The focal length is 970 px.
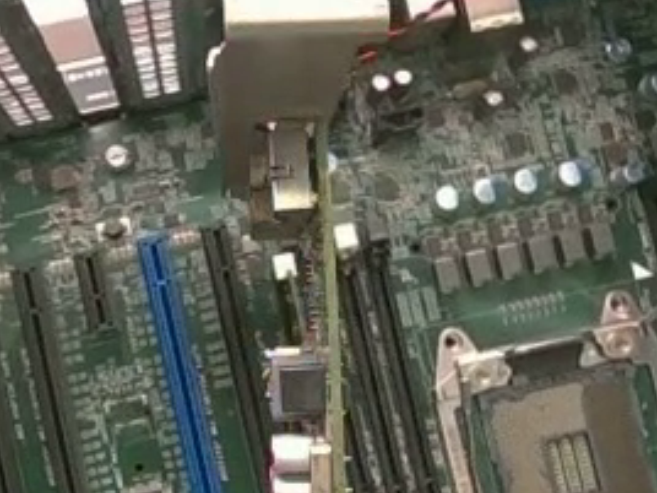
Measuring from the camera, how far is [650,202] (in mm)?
326

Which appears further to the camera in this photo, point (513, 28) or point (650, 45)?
point (650, 45)

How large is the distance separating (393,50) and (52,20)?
127mm

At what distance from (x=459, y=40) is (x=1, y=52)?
148mm

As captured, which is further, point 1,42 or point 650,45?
point 650,45

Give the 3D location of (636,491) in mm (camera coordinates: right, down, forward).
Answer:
(97, 78, 313)

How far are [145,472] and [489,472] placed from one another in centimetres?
10.9

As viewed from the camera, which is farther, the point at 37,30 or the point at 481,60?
the point at 481,60

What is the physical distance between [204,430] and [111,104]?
10.6 cm

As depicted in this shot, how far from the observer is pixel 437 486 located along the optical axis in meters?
0.306

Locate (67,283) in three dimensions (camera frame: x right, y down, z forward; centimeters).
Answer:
(-8.3, 1.2, 30.2)

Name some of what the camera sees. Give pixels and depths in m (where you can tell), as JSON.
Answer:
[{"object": "gpu", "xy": [302, 413]}, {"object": "open processor socket", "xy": [562, 459], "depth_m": 0.312}, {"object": "green motherboard", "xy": [96, 437], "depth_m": 0.296}]

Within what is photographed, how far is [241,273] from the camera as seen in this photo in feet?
1.010

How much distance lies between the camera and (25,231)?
0.995 feet

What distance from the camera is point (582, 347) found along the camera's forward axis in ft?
1.041

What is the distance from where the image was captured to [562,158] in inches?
12.84

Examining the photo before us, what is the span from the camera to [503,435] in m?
0.310

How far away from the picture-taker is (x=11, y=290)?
29.9 cm
